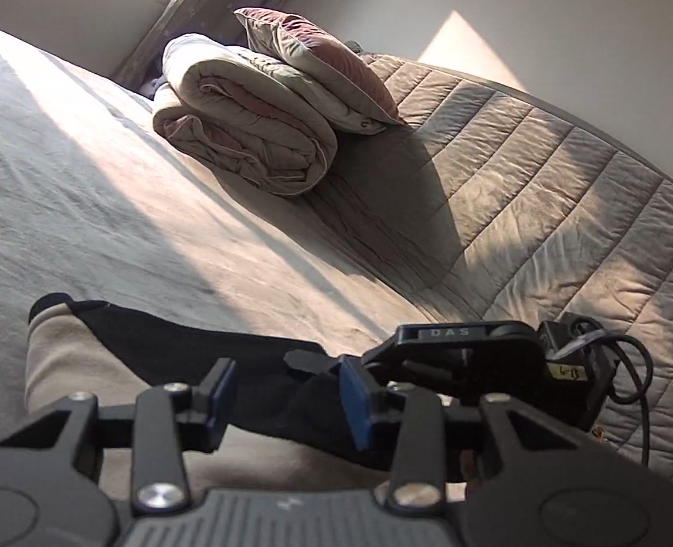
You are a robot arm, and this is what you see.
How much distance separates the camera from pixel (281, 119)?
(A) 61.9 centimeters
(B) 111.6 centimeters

(B) 111.6 centimeters

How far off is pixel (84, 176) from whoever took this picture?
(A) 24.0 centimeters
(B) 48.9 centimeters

(B) 48.9 centimeters

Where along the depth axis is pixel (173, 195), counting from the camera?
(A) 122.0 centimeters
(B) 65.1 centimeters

(B) 65.1 centimeters

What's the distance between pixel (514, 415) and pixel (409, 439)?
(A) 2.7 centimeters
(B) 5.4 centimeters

(A) 2.7 centimeters

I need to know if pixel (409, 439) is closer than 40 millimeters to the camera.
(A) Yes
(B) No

(B) No

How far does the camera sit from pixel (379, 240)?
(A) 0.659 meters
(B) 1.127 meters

(B) 1.127 meters

